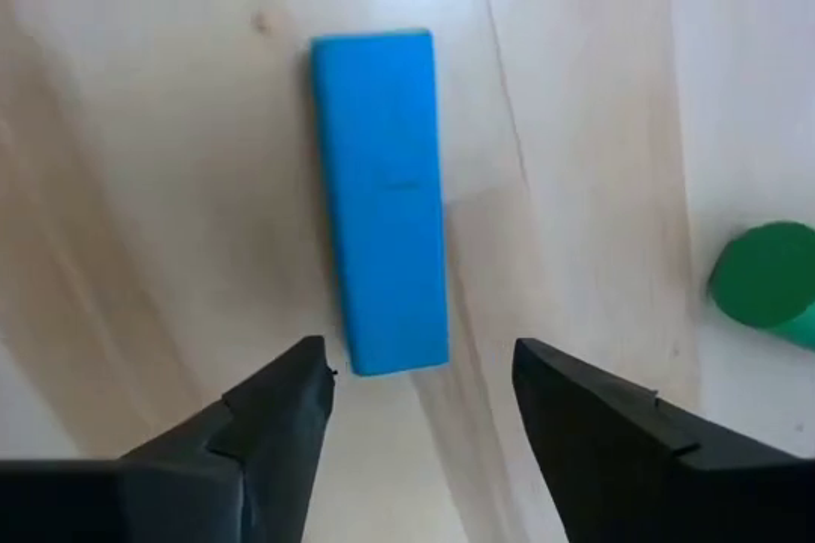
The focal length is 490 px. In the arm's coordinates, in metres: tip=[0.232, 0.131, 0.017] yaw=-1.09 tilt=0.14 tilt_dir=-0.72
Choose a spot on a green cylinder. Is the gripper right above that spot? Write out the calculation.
Green cylinder: pixel (782, 278)
Going straight down, the gripper lands at: (418, 335)
Offset right in the picture ≈ 0.091 m
Offset up in the picture ≈ 0.013 m
Picture right, in the arm's axes = (cos(yaw), sin(yaw)) = (cos(-1.09), sin(-1.09)) = (0.462, -0.887)
Picture up, in the arm's axes = (-sin(yaw), cos(yaw)) = (0.887, 0.462)
Move = offset right * picture right + offset up * picture up = 0.091 * (0.462, -0.887) + 0.013 * (0.887, 0.462) = (0.054, -0.075) m
Target = tip + move = (0.232, 0.131) + (0.054, -0.075) = (0.286, 0.056) m
Length of the move = sqrt(0.054^2 + (-0.075)^2) = 0.092 m
Lined up (within 0.02 m)? 0.092 >= 0.02, so no
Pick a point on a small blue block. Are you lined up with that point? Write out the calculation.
Small blue block: pixel (373, 70)
Going straight down, the gripper lands at: (418, 335)
Offset right in the picture ≈ -0.011 m
Offset up in the picture ≈ 0.060 m
Picture right, in the arm's axes = (cos(yaw), sin(yaw)) = (cos(-1.09), sin(-1.09)) = (0.462, -0.887)
Picture up, in the arm's axes = (-sin(yaw), cos(yaw)) = (0.887, 0.462)
Move = offset right * picture right + offset up * picture up = -0.011 * (0.462, -0.887) + 0.060 * (0.887, 0.462) = (0.048, 0.037) m
Target = tip + move = (0.232, 0.131) + (0.048, 0.037) = (0.280, 0.168) m
Length of the move = sqrt(0.048^2 + 0.037^2) = 0.061 m
Lined up (within 0.02 m)? 0.061 >= 0.02, so no
